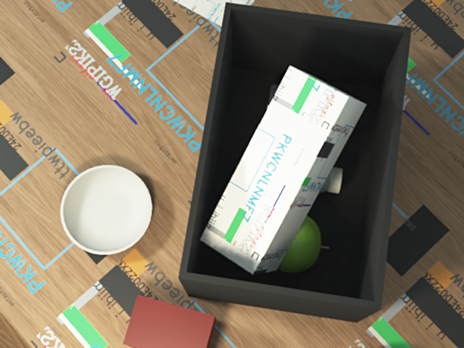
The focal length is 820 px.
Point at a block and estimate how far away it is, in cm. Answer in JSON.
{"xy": [167, 326], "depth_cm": 90.4}
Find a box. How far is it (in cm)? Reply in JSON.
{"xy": [282, 172], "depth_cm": 84.3}
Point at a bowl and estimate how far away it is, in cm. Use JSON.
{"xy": [106, 209], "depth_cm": 99.4}
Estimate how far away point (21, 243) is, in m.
0.989
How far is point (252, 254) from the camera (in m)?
0.854
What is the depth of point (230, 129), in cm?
102.0
